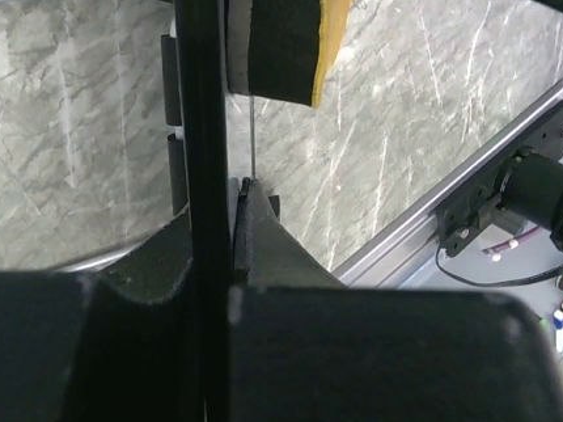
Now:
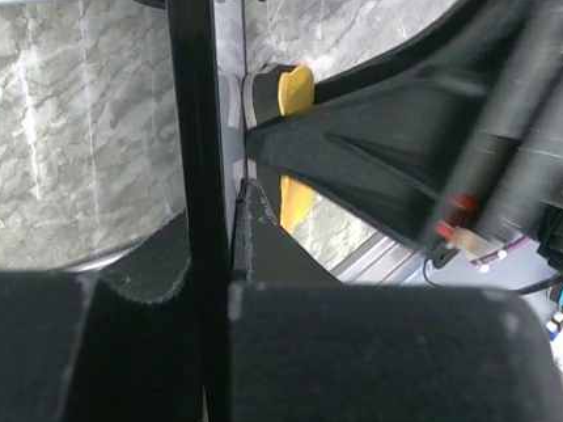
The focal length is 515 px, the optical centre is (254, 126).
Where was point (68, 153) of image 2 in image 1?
[101, 143]
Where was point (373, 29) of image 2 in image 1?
[394, 21]
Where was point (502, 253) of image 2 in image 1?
[513, 243]
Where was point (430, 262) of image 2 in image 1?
[443, 251]
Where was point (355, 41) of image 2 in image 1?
[376, 33]
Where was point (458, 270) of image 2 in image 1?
[471, 259]
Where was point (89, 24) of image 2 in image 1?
[123, 16]
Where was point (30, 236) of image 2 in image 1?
[64, 223]
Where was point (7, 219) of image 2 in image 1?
[43, 207]
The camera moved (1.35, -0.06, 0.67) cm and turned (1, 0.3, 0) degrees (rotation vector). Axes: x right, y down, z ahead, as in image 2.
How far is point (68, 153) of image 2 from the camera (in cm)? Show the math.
Match in image 1: (101, 143)
Lens distortion: small
Without the rotation = (101, 143) rotated by (-1, -0.3, 0) degrees = (98, 152)
Parallax in x = 98 - 68 = 30 px
Pixels from centre = 98 - 254 = -156 px
Depth = (focal length * move right - pixels from centre * move ahead) / parallax = (515 * 1.35 - (-156) * 0.67) / 30 = (695.25 - (-104.52)) / 30 = 799.77 / 30 = 26.7 cm
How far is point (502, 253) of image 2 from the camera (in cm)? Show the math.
Match in image 1: (513, 243)
Lens distortion: small
Without the rotation = (513, 243) rotated by (-1, -0.3, 0) degrees = (511, 252)
Parallax in x = 511 - 502 = 9 px, too small to triangulate
Estimated depth: about 56.2 cm
